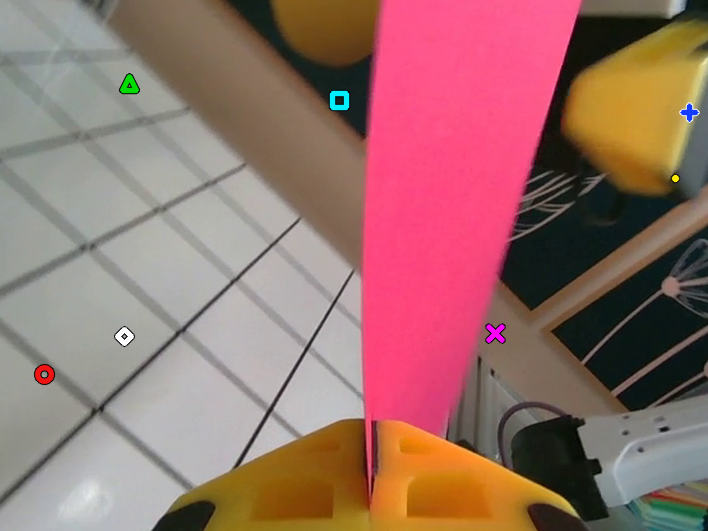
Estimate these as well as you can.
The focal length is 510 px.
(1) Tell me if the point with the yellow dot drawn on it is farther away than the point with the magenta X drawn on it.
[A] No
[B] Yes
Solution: A
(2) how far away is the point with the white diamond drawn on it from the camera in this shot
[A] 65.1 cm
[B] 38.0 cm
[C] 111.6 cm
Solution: B
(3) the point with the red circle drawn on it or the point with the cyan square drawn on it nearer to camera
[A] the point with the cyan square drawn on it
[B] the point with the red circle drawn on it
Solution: B
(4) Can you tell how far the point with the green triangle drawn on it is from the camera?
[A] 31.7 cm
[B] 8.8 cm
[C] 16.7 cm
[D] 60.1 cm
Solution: D
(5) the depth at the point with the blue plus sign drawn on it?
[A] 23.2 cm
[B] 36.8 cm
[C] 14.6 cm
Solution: C
